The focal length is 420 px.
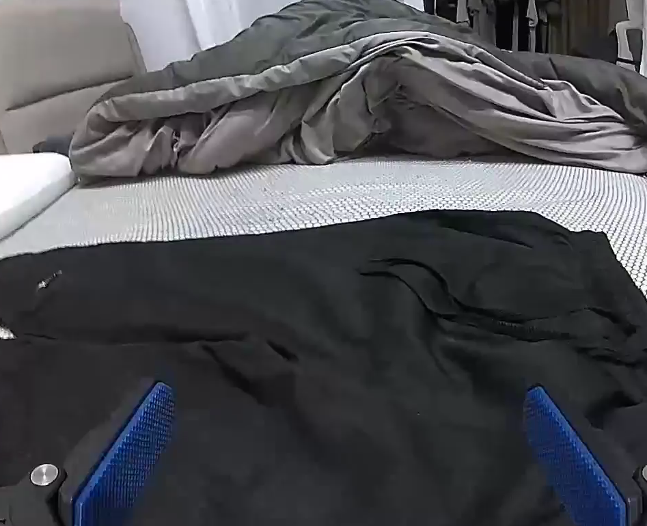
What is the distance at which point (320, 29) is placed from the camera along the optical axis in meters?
0.680

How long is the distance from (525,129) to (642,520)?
0.722 metres

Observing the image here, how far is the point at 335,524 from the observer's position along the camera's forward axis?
0.169m

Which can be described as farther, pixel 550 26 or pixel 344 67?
pixel 550 26

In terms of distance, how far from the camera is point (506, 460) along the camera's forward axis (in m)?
0.180

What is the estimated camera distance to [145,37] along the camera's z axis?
176.5cm

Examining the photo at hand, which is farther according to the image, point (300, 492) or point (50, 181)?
point (50, 181)

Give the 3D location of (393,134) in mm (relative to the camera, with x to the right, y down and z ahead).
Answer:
(129, -240, 756)

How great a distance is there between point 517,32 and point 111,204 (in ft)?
11.317

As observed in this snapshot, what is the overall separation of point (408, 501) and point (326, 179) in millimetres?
558

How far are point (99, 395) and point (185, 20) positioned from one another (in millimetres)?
1972

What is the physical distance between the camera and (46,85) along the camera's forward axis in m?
1.262

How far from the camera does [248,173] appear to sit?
755 mm

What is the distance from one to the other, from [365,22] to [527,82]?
31.0 centimetres

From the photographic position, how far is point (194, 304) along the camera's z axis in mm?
349

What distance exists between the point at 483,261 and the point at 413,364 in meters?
0.141

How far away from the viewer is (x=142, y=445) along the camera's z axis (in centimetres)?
9.1

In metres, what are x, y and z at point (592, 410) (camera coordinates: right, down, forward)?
(0.145, 0.081, 0.185)

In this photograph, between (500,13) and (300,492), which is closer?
(300,492)

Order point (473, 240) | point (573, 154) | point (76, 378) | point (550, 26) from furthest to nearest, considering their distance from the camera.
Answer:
1. point (550, 26)
2. point (573, 154)
3. point (473, 240)
4. point (76, 378)

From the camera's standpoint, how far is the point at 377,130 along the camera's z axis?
750 mm

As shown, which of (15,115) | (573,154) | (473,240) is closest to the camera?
(473,240)

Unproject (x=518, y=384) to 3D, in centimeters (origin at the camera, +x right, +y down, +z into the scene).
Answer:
(11.5, 7.2, 22.4)
